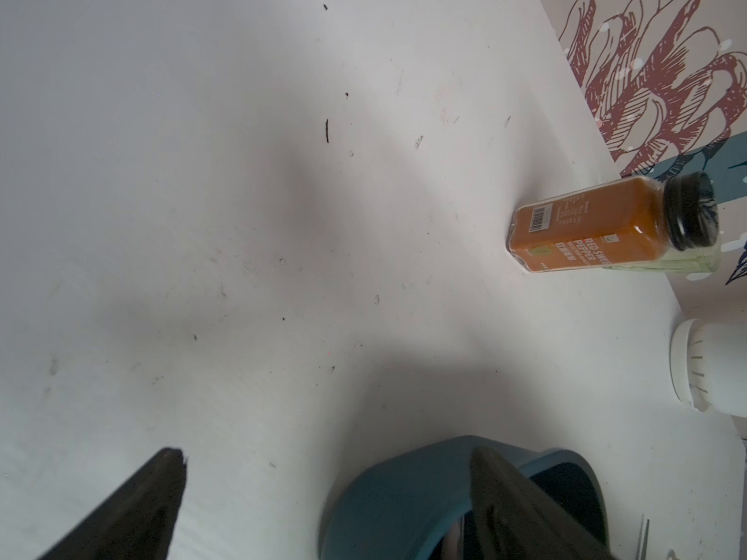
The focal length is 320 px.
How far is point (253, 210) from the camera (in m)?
0.161
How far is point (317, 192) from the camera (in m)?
0.180
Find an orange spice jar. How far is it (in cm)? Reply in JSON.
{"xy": [636, 222], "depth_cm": 19.8}
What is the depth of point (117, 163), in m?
0.134
